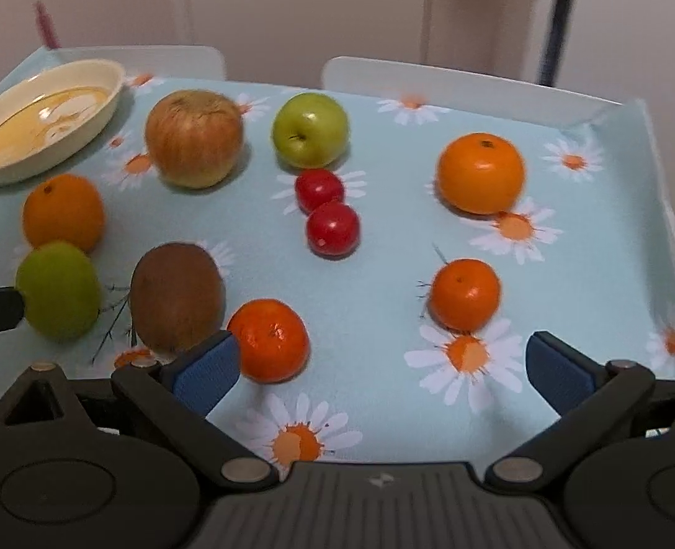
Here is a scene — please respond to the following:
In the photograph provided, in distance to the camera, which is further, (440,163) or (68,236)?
(440,163)

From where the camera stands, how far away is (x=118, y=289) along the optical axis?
26.2cm

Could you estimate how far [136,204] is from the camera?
314 millimetres

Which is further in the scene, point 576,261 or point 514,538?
point 576,261

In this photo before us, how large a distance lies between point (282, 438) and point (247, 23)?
1.367 meters

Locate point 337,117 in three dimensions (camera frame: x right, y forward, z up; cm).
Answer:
(-0.1, 29.8, 10.4)

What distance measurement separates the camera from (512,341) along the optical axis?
230 mm

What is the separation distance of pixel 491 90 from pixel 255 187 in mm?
210

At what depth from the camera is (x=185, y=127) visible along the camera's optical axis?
0.897ft

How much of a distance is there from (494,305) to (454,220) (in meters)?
0.087

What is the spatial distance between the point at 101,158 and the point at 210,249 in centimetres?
16.7

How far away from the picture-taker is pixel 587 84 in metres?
0.383

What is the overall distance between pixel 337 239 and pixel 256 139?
0.480 ft

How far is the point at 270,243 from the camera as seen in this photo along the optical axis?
0.284 metres

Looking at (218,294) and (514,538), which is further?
(218,294)

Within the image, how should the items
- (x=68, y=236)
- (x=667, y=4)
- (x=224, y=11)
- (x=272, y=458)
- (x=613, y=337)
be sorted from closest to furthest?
(x=272, y=458) < (x=613, y=337) < (x=68, y=236) < (x=667, y=4) < (x=224, y=11)

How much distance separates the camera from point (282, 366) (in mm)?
208

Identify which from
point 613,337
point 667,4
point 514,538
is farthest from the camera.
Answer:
point 667,4

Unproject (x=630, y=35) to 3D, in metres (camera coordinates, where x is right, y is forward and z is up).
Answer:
(0.273, 0.327, 0.220)

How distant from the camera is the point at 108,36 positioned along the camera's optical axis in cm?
105.3

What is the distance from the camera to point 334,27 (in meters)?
1.194

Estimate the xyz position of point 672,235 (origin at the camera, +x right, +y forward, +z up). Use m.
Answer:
(0.195, 0.218, 0.018)
